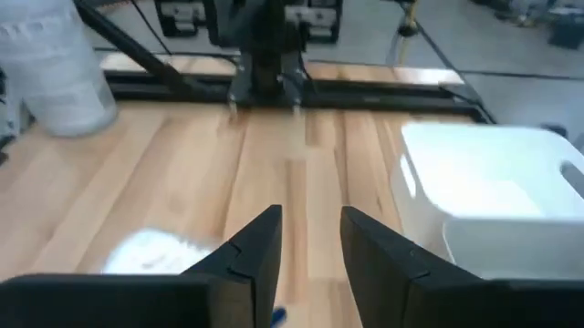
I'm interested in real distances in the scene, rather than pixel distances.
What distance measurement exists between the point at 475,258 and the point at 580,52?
11.894 feet

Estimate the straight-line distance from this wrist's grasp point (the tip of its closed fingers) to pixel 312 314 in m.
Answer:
0.191

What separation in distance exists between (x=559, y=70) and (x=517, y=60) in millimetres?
306

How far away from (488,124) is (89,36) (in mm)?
599

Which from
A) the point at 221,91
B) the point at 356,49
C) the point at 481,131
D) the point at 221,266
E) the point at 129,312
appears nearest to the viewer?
the point at 129,312

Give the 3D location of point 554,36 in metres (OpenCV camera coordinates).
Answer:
(2.460, -1.161, 2.712)

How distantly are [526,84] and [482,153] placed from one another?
8.435 feet

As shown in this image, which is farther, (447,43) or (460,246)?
(447,43)

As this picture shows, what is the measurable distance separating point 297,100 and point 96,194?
30.0 cm

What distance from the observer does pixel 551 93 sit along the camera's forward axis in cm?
216.4

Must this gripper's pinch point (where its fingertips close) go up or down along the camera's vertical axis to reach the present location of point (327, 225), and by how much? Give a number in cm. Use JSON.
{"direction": "down", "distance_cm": 5.2}

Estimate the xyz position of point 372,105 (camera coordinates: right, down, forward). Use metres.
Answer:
(0.137, -0.093, 0.485)

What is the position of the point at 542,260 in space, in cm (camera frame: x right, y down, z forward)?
(24.4, 9.5, 28.1)

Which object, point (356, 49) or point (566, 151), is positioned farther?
point (356, 49)

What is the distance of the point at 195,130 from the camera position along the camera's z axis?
43.6 centimetres

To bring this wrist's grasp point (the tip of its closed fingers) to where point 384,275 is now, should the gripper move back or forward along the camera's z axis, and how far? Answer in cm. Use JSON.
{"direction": "back", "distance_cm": 4.0}

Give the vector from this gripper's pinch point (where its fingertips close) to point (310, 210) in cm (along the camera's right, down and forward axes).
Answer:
(1.4, 3.8, 23.2)

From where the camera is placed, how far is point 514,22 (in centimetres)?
308.3

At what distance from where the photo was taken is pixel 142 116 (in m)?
0.456

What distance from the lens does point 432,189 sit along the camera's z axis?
269 millimetres

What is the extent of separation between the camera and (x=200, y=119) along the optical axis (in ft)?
1.496

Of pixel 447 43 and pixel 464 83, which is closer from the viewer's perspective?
pixel 464 83

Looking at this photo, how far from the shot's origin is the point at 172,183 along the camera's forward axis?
0.362m

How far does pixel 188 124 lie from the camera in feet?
1.462

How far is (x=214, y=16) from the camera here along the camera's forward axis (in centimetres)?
31.3

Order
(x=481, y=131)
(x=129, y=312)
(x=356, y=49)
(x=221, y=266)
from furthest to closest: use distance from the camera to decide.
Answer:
(x=356, y=49), (x=481, y=131), (x=221, y=266), (x=129, y=312)

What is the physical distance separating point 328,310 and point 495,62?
3000 millimetres
